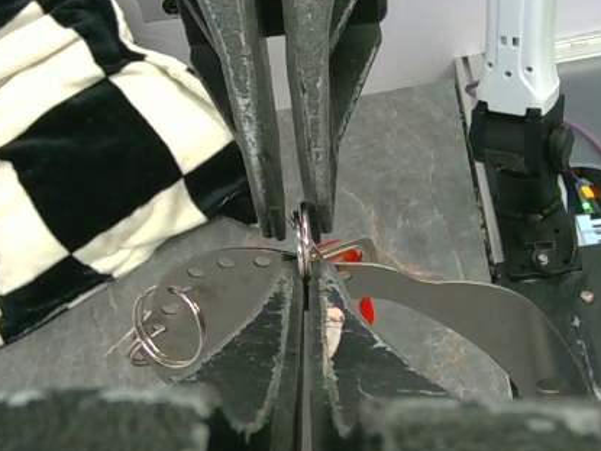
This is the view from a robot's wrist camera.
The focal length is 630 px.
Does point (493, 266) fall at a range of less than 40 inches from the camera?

Yes.

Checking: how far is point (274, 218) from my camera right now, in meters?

0.137 meters.

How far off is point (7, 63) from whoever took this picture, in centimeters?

68.1 centimeters.

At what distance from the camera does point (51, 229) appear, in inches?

27.4 inches.

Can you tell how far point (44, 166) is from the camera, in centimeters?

68.9 centimeters.

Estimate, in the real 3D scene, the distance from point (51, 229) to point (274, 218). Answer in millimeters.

621 millimeters.

